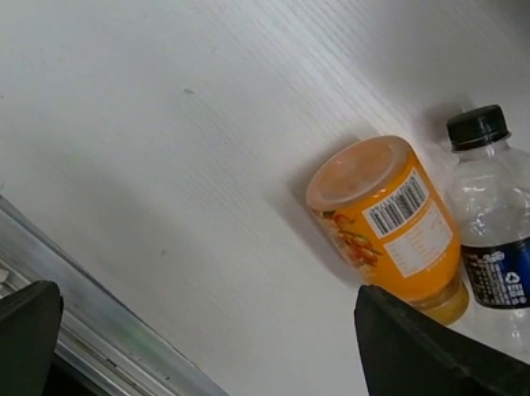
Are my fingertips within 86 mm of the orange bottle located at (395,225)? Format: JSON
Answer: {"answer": false}
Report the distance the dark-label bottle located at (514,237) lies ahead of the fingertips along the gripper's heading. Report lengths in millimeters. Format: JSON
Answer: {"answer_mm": 102}
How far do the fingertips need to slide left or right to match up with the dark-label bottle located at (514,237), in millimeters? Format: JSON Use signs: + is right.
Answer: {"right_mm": 163}
